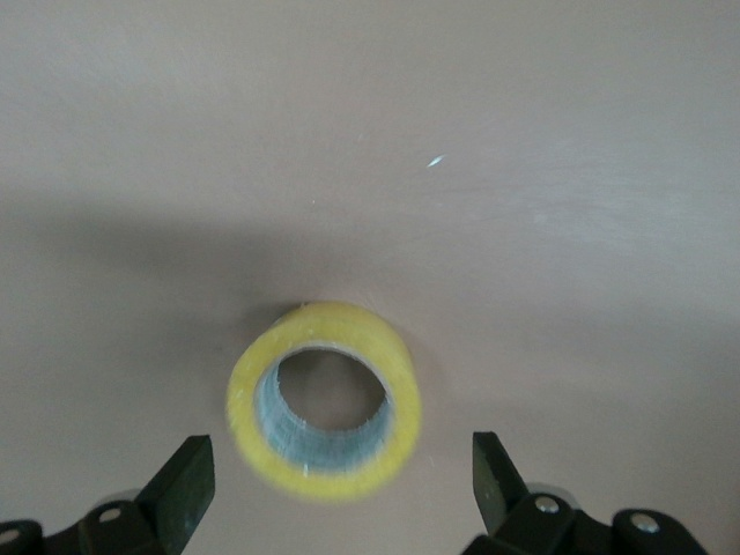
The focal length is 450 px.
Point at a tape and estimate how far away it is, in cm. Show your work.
Location: (322, 465)
Edges: (266, 332), (391, 478)
Span in the image = sqrt((391 - 266)^2 + (478 - 332)^2) = 192 px
Physical span: about 10.1 cm
Depth = focal length * physical span / span in the image = 450 * 10.1 / 192 = 23.7 cm
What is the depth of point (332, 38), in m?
0.249
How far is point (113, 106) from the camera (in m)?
0.257
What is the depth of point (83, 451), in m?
0.282
